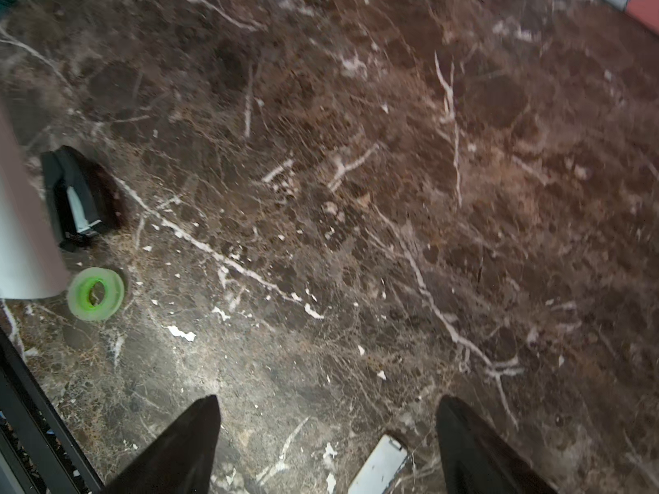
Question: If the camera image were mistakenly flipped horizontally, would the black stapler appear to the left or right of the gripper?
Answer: right

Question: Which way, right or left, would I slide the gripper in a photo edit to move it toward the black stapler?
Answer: left

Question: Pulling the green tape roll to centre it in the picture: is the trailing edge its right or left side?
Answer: left

